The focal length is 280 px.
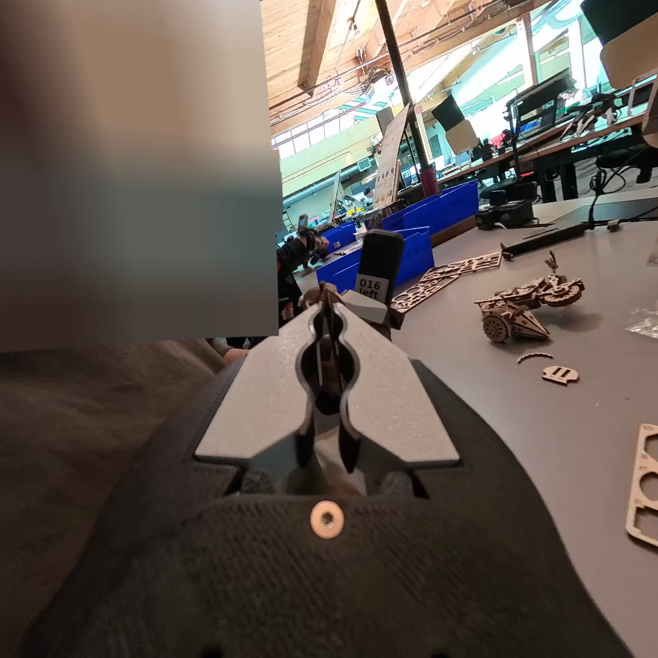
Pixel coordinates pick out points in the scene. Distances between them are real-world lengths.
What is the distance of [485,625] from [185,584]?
0.145ft

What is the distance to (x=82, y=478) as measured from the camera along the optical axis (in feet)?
0.516

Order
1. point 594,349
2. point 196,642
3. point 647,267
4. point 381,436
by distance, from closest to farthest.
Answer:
point 196,642, point 381,436, point 594,349, point 647,267

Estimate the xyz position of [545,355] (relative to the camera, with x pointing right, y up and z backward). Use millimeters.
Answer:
(237, -29, -302)

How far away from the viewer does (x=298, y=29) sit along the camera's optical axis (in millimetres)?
4001

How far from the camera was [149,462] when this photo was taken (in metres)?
0.063

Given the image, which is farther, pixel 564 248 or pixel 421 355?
pixel 564 248

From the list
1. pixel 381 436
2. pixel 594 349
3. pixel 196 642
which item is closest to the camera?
pixel 196 642

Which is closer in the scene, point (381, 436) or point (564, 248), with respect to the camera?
point (381, 436)

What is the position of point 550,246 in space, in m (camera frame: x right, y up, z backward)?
(0.435, 0.162, -0.542)

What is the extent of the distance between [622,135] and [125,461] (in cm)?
245.2

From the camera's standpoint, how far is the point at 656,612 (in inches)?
5.24

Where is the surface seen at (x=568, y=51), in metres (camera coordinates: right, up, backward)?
(4.044, 4.686, -4.663)

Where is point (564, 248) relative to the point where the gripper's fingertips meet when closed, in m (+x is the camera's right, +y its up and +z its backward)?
(0.432, 0.133, -0.355)

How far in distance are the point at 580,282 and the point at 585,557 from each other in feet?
0.971

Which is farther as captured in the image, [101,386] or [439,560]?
[101,386]

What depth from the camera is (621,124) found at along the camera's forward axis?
54.70 inches

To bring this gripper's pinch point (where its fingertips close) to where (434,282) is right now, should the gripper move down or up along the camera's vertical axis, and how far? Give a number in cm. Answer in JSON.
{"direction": "up", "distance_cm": 9.1}

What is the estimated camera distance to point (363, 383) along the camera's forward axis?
8.4 cm

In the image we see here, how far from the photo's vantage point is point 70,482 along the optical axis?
0.153 meters

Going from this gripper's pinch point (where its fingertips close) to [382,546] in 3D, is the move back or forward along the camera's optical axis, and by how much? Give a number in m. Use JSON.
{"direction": "back", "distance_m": 0.106}

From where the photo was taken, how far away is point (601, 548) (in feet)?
0.523

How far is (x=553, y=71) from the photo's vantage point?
489.8 centimetres

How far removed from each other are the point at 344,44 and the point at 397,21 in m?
1.089

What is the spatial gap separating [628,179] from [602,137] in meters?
0.518

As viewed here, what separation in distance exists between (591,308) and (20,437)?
530mm

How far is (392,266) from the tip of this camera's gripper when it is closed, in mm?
173
